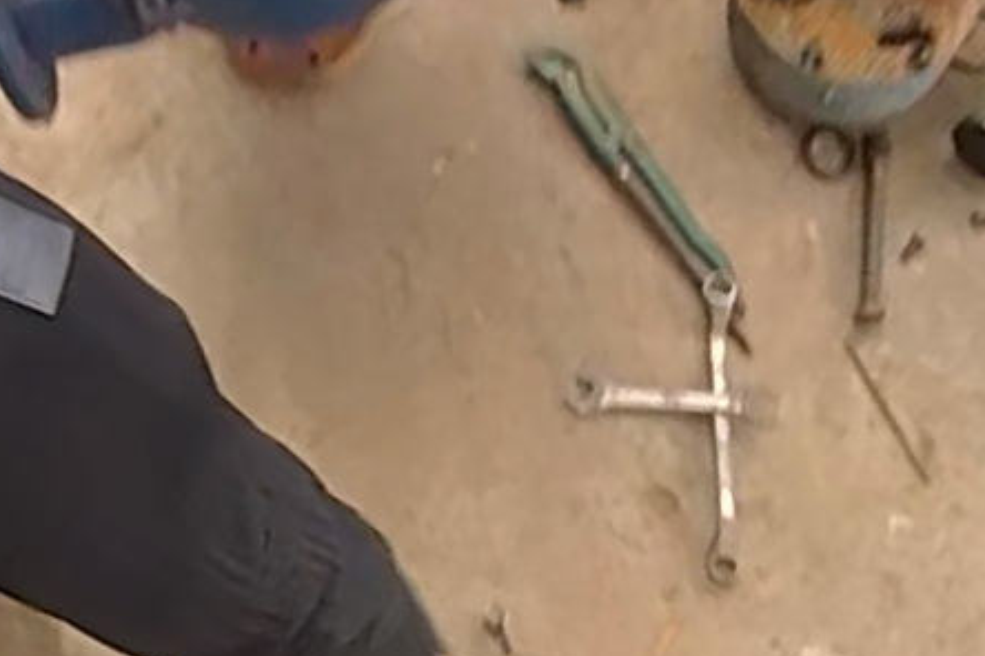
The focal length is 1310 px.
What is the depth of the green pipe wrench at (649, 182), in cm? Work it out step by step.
Opposite edges: (527, 53), (748, 342)
Physical size across the view ≈ 39.1 cm
Apparent size = √((748 − 527)² + (342 − 53)²) = 364 px
Depth = focal length × physical size ÷ apparent size = 1310 × 39.1 ÷ 364 = 140.7 cm
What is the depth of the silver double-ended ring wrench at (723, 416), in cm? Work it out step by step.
Opposite edges: (721, 285), (725, 585)
Physical size across the view ≈ 31.3 cm
Apparent size = √((725 − 721)² + (585 − 285)²) = 300 px
Depth = focal length × physical size ÷ apparent size = 1310 × 31.3 ÷ 300 = 136.7 cm
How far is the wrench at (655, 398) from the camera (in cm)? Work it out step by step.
Opposite edges: (568, 396), (768, 404)
Physical size across the view ≈ 20.9 cm
Apparent size = √((768 − 568)² + (404 − 396)²) = 200 px
Depth = focal length × physical size ÷ apparent size = 1310 × 20.9 ÷ 200 = 136.9 cm
